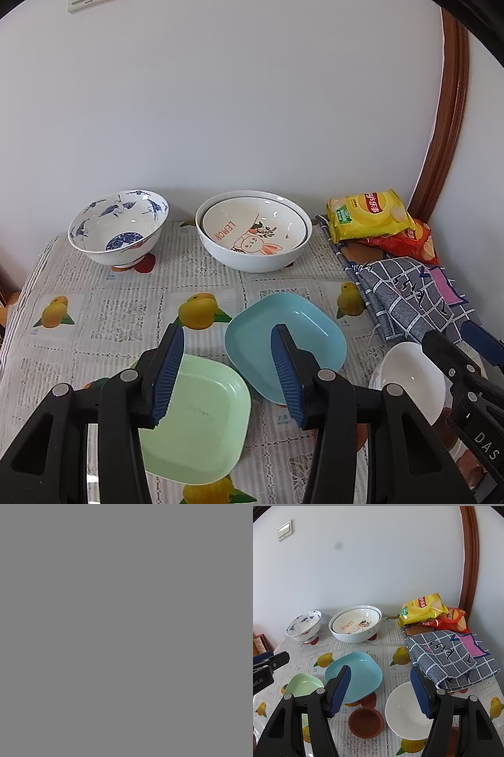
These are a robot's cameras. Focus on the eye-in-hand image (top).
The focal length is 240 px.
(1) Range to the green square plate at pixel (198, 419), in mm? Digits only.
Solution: 211
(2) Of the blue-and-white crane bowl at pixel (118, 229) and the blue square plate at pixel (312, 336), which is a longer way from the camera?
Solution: blue-and-white crane bowl
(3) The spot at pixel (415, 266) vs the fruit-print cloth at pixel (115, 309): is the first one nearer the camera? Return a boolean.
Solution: False
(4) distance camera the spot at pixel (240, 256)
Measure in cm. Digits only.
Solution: 33.2
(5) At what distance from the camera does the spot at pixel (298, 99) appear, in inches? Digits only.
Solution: 15.3
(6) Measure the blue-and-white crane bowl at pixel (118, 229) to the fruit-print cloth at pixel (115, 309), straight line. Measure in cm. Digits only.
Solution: 17.8
